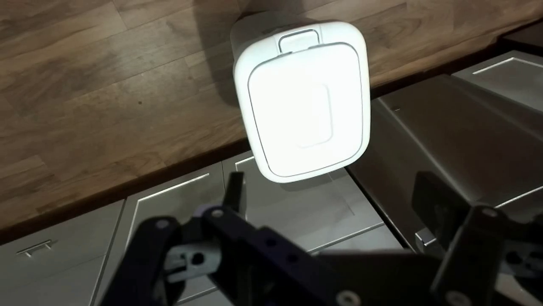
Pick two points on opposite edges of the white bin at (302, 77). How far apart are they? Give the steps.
Actual span: about 31.0 cm
Opposite edges: (239, 100), (369, 88)
Span in the image = sqrt((369 - 239)^2 + (100 - 88)^2) = 131 px
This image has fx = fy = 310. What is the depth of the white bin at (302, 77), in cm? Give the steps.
Distance = focal length * actual span / span in the image = 310 * 31.0 / 131 = 73.4 cm
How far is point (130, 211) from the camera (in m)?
1.21
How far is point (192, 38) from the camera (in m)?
1.15
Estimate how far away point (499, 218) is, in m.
0.11
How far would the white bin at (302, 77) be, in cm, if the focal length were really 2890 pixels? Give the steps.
Distance = focal length * actual span / span in the image = 2890 * 31.0 / 131 = 683.9 cm
